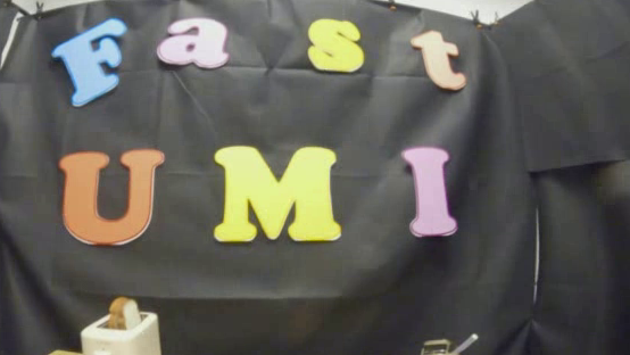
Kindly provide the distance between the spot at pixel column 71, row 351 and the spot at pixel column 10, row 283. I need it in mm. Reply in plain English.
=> It's about 300 millimeters.
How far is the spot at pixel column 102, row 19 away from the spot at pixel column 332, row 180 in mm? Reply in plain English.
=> Best guess: 1022 millimeters.
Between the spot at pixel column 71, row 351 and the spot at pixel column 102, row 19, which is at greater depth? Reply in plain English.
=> Farther: the spot at pixel column 102, row 19
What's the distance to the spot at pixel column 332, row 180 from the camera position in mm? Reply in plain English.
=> 1040 millimeters.
